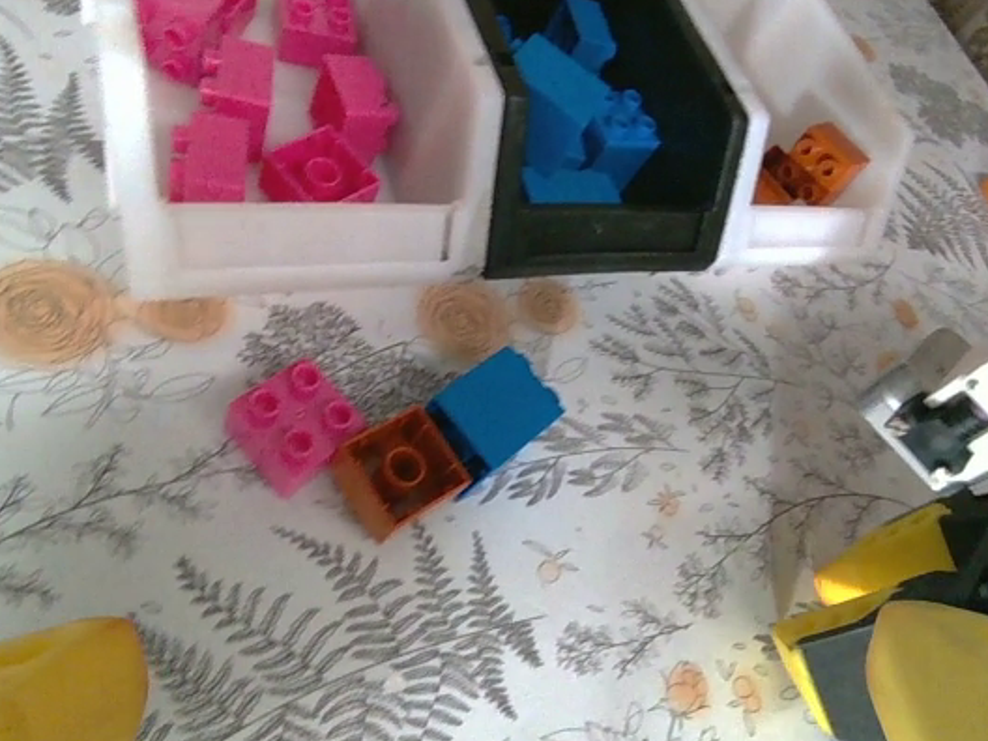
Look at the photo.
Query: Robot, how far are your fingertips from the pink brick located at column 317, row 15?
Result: around 30.1 centimetres
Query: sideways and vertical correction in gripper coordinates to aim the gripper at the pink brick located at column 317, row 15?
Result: 7.8 centimetres left, then 7.7 centimetres up
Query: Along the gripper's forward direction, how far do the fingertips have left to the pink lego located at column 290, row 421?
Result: around 12.9 centimetres
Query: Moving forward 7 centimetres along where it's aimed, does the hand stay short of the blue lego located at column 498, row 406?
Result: yep
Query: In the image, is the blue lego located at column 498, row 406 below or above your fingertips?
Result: above
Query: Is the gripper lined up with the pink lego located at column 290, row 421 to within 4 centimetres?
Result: nope
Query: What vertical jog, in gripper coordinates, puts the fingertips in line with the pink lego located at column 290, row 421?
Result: 3.9 centimetres down
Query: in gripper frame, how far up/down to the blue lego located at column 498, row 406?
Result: 4.4 centimetres down
